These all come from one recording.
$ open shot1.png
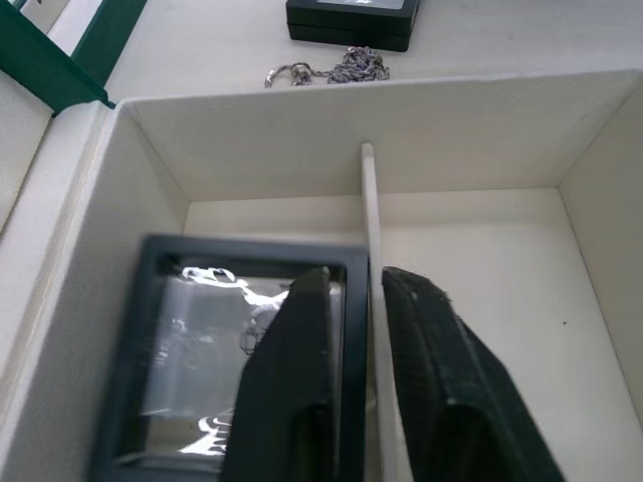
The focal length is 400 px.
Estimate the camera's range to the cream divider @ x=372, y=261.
That's 10.8 centimetres.

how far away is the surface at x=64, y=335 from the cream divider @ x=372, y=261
It comes to 7.9 centimetres.

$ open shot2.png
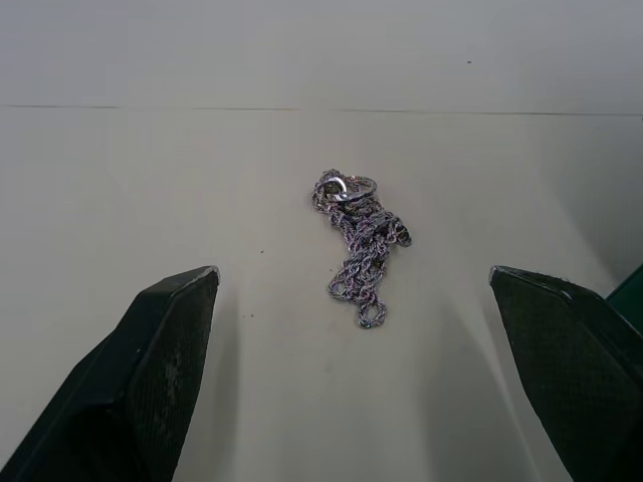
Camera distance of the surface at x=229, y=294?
The camera is 12.2 centimetres from the surface at x=229, y=294.

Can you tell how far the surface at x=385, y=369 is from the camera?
The surface at x=385, y=369 sits about 10.8 centimetres away.

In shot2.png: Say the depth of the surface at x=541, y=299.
7.8 centimetres, roughly.

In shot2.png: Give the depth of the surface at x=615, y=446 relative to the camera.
6.0 centimetres, roughly.

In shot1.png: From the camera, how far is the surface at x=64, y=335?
Estimated at 9.5 centimetres.

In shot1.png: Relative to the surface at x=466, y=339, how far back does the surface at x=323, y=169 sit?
Around 8.3 centimetres deeper.

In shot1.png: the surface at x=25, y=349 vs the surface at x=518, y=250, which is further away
The surface at x=518, y=250 is further.

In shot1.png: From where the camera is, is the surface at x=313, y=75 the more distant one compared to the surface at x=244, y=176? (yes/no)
Yes.

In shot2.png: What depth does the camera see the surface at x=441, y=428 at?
Approximately 9.8 centimetres.

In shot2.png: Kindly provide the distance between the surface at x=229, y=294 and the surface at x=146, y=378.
It comes to 6.2 centimetres.

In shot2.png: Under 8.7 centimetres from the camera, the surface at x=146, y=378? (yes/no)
Yes.

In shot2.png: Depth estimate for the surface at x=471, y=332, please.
The depth is 11.4 centimetres.

